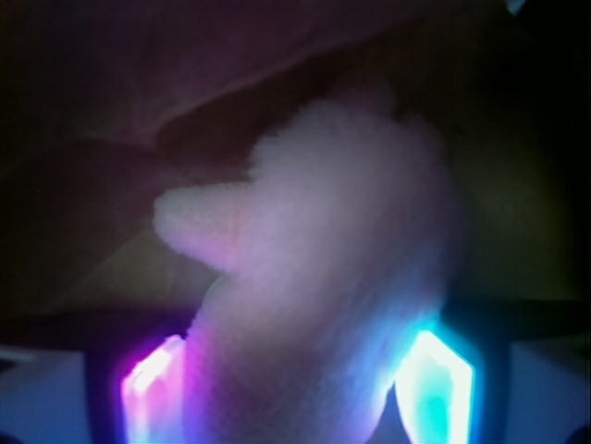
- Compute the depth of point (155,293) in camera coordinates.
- Roughly 83 mm.
